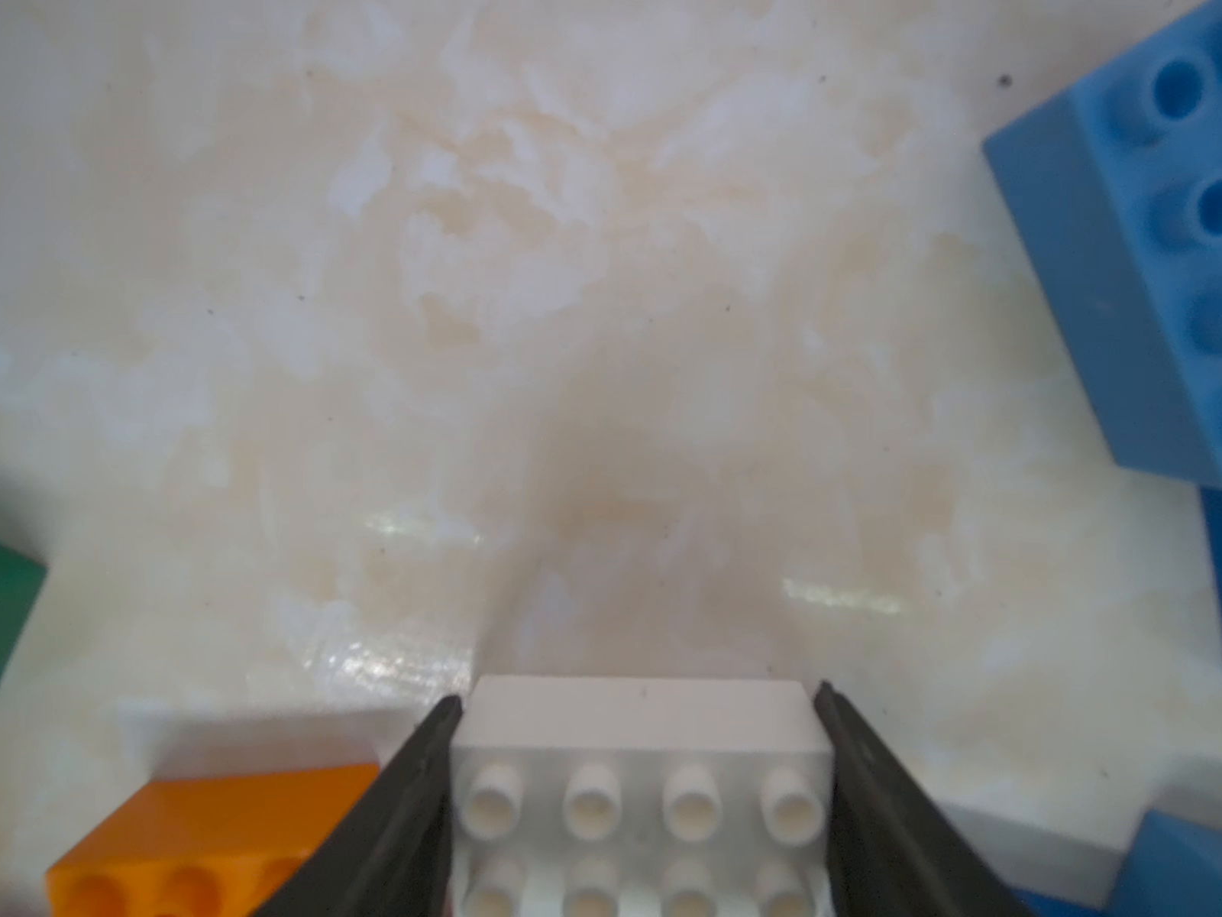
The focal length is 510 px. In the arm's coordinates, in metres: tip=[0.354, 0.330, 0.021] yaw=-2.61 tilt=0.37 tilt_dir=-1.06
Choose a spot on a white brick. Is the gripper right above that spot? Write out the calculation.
White brick: at (640, 763)
Going straight down, the gripper lands at: (643, 737)
Offset right in the image ≈ -0.001 m
Offset up in the image ≈ 0.009 m (as if seen from straight overhead; perspective puts the point's pixel below the landing spot)
Image right, in the arm's axes = (cos(yaw), sin(yaw)) = (cos(-2.61), sin(-2.61)) = (-0.862, -0.507)
Image up, in the arm's axes = (-sin(yaw), cos(yaw)) = (0.507, -0.862)
Move = offset right × image right + offset up × image up = -0.001 × (-0.862, -0.507) + 0.009 × (0.507, -0.862) = (0.005, -0.007) m
Goal = tip + move = (0.354, 0.330) + (0.005, -0.007) = (0.359, 0.323) m
Distance to move = √(0.005² + (-0.007)²) = 0.009 m
Lined up (within 0.02 m)? 0.009 < 0.02, so yes
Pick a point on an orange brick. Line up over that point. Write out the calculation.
Orange brick: at (217, 840)
Going straight down, the gripper lands at: (643, 737)
Offset right in the image ≈ -0.072 m
Offset up in the image ≈ -0.012 m
Image right, in the arm's axes = (cos(yaw), sin(yaw)) = (cos(-2.61), sin(-2.61)) = (-0.862, -0.507)
Image up, in the arm's axes = (-sin(yaw), cos(yaw)) = (0.507, -0.862)
Move = offset right × image right + offset up × image up = -0.072 × (-0.862, -0.507) + (-0.012) × (0.507, -0.862) = (0.056, 0.047) m
Goal = tip + move = (0.354, 0.330) + (0.056, 0.047) = (0.410, 0.377) m
Distance to move = √(0.056² + 0.047²) = 0.073 m
Lined up before the move (within 0.02 m)? 0.073 ≥ 0.02, so no
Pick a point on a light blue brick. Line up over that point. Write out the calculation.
Light blue brick: at (1207, 255)
Going straight down, the gripper lands at: (643, 737)
Offset right in the image ≈ 0.085 m
Offset up in the image ≈ 0.079 m
Image right, in the arm's axes = (cos(yaw), sin(yaw)) = (cos(-2.61), sin(-2.61)) = (-0.862, -0.507)
Image up, in the arm's axes = (-sin(yaw), cos(yaw)) = (0.507, -0.862)
Move = offset right × image right + offset up × image up = 0.085 × (-0.862, -0.507) + 0.079 × (0.507, -0.862) = (-0.033, -0.111) m
Goal = tip + move = (0.354, 0.330) + (-0.033, -0.111) = (0.321, 0.219) m
Distance to move = √((-0.033)² + (-0.111)²) = 0.116 m
Lined up before the move (within 0.02 m)? 0.116 ≥ 0.02, so no
